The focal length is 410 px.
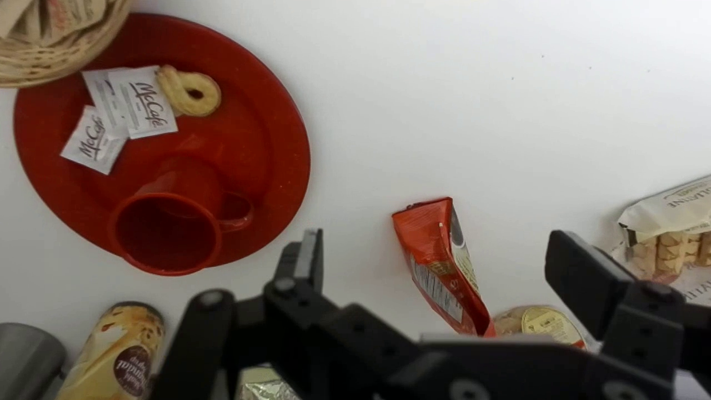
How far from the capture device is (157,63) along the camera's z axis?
0.358 meters

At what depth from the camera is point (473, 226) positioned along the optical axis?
0.487m

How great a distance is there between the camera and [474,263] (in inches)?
20.30

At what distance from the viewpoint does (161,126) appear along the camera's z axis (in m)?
0.385

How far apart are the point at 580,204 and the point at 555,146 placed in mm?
92

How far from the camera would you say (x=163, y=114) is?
14.94 inches

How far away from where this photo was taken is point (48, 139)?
1.250 feet

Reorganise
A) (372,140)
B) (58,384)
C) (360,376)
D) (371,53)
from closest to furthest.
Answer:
(360,376) → (371,53) → (372,140) → (58,384)

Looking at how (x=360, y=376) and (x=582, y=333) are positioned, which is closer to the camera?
(x=360, y=376)

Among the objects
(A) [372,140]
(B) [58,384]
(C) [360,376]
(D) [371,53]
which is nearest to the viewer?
(C) [360,376]

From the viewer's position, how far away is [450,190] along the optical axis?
0.458m

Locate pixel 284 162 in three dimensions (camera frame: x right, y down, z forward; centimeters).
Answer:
(-7.2, -3.9, 41.4)

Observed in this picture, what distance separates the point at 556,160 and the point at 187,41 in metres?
0.391

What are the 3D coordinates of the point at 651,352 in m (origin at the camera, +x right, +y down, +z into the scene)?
(0.061, 0.031, 0.084)

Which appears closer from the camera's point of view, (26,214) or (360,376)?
(360,376)

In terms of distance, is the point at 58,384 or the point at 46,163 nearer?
the point at 46,163

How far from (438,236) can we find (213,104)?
0.250 m

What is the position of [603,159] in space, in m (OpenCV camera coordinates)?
(0.277, -0.047, 0.456)

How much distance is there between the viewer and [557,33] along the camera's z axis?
0.381 metres

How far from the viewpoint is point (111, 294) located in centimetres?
48.4

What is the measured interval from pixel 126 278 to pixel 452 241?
1.226 ft

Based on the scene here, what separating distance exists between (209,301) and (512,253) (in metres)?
0.473

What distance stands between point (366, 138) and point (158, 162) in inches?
8.21
